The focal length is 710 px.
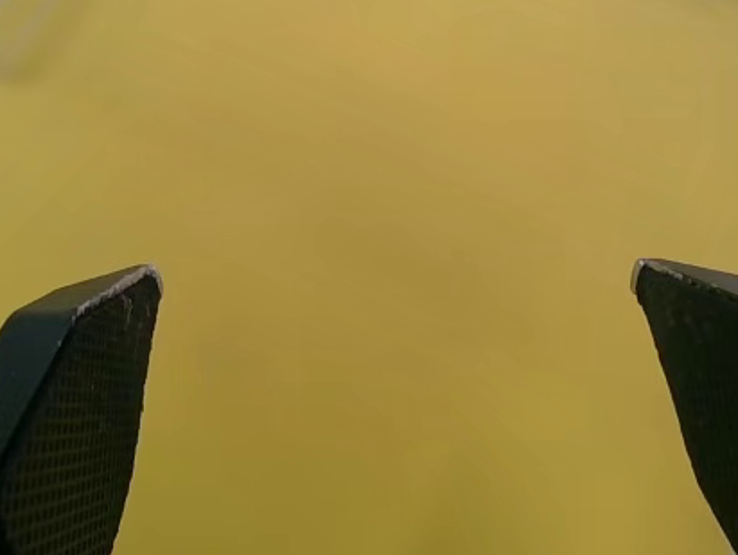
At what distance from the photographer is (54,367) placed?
0.07 meters

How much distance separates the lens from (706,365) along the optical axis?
8.8 centimetres

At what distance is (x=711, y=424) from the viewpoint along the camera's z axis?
0.09 meters

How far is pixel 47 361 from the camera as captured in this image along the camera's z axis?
0.07 meters

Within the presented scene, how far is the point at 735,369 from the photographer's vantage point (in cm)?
8.1
